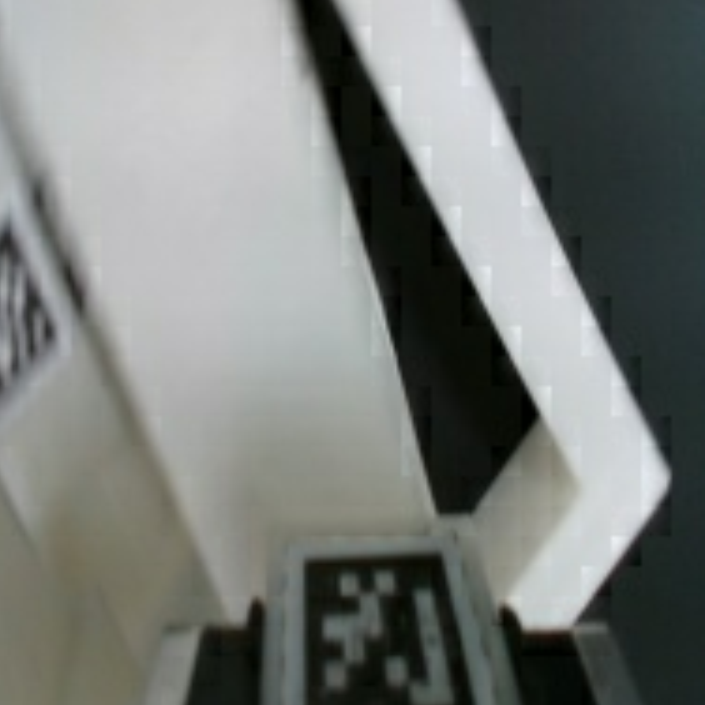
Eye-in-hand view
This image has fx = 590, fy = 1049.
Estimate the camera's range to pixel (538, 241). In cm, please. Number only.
15.8
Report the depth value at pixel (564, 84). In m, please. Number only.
0.183
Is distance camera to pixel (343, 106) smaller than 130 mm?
no
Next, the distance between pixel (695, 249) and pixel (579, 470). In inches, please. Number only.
2.6
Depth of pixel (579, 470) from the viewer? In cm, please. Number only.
17.4
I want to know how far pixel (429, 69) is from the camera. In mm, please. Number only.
146
